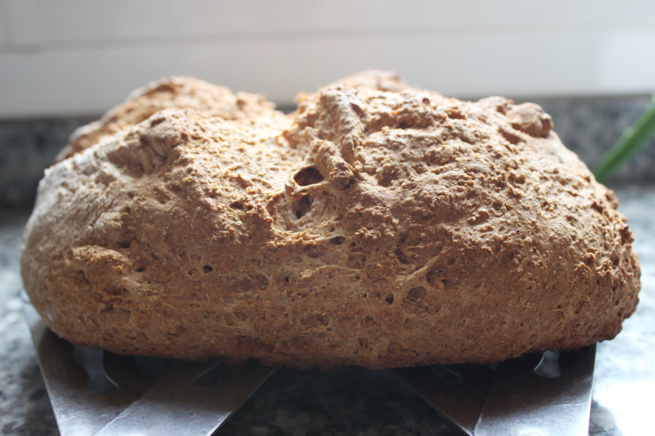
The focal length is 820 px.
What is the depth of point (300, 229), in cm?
26.8
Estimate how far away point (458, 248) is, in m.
0.256
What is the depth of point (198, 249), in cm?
26.5
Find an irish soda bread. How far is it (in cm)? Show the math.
Pixel: (327, 228)
Opposite edges: (32, 223), (631, 238)
Size in pixels = sqrt((631 - 32)**2 + (238 - 223)**2) = 599 px
Physical size ~ 20.0 cm
Depth = focal length * physical size / size in pixels = 820 * 20.0 / 599 = 27.4 cm
